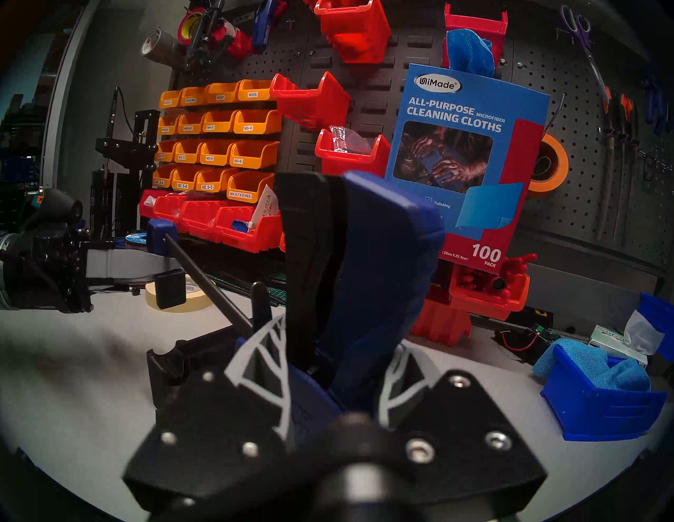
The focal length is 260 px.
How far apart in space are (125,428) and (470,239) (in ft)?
1.361

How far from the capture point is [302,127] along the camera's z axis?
1.923ft

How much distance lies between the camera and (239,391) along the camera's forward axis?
64 millimetres

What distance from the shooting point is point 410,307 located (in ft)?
0.230

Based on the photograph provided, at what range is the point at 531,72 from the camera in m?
0.397

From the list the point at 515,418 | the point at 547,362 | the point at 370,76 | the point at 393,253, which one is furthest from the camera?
the point at 370,76

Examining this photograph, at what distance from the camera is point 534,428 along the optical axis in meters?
0.240

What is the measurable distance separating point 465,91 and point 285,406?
0.367 metres

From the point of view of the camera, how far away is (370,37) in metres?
0.401

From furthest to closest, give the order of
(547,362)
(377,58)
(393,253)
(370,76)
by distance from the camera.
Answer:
(370,76) > (377,58) > (547,362) > (393,253)

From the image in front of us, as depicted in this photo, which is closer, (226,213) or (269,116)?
(226,213)

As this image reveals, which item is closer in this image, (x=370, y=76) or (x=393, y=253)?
(x=393, y=253)

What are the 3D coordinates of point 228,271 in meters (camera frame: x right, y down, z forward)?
(-0.231, 0.029, 0.562)

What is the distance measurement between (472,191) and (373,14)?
0.353 metres

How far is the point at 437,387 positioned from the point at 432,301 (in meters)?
0.366

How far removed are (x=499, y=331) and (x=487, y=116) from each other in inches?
15.13

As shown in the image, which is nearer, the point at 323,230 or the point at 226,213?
the point at 323,230

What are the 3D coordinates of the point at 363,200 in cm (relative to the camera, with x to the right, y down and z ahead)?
(0.8, -1.5, 6.6)

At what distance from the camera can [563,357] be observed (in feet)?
0.880

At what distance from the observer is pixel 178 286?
0.746ft

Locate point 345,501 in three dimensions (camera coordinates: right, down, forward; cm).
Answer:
(0.2, 4.2, 3.8)

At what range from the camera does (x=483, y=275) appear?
0.335m

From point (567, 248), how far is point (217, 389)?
614mm
